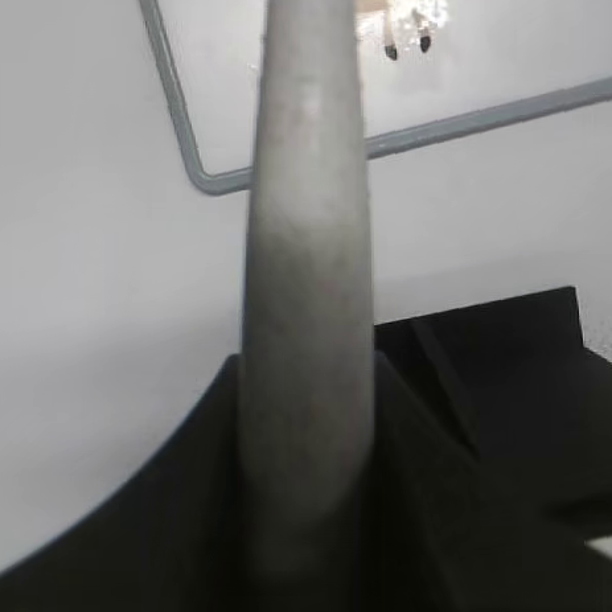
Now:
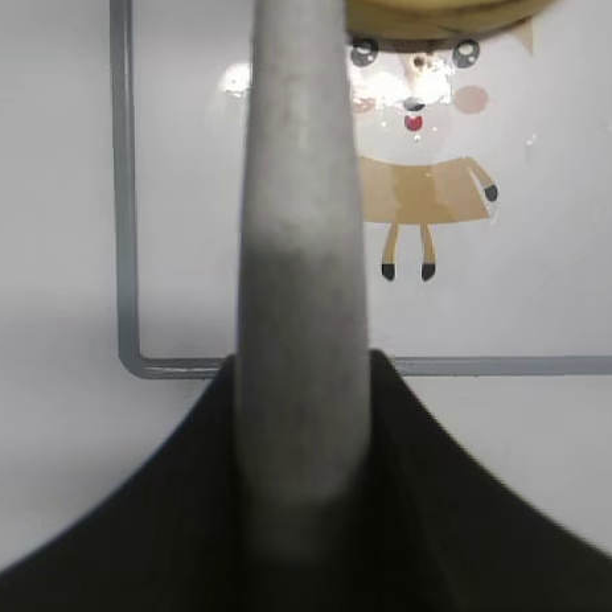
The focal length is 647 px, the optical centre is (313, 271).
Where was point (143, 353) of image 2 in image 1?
[204, 168]
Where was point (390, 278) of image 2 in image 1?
[394, 57]
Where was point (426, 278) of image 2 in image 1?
[424, 50]
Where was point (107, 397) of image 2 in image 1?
[183, 215]
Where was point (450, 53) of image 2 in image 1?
out of view
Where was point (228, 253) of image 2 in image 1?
[254, 66]
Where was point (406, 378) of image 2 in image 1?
[426, 146]
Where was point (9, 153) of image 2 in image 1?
[57, 23]
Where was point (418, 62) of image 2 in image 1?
out of view
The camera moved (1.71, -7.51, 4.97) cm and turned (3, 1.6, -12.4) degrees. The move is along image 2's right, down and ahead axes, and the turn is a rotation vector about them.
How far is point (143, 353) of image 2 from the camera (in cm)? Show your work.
In image 1: (204, 168)
Lens distortion: small
With the camera's turn undone = (204, 168) rotated by (-3, -1.6, 12.4) degrees = (207, 179)
Parallax in y = 179 − 353 = -174 px
Pixels from centre = 179 − 271 = -92 px
Depth = (focal length × move down − pixels from centre × move ahead) ÷ parallax = (647 × (-7.51) − (-92) × 4.97) ÷ (-174) = (-4858.97 − (-457.24)) ÷ (-174) = -4401.73 ÷ (-174) = 25.3 cm
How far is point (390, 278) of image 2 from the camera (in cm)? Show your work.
In image 1: (394, 57)
Lens distortion: small
With the camera's turn undone = (394, 57) rotated by (-3, -1.6, 12.4) degrees = (414, 114)
Parallax in y = 114 − 278 = -164 px
Pixels from centre = 114 − 271 = -157 px
Depth = (focal length × move down − pixels from centre × move ahead) ÷ parallax = (647 × (-7.51) − (-157) × 4.97) ÷ (-164) = (-4858.97 − (-780.29)) ÷ (-164) = -4078.68 ÷ (-164) = 24.9 cm
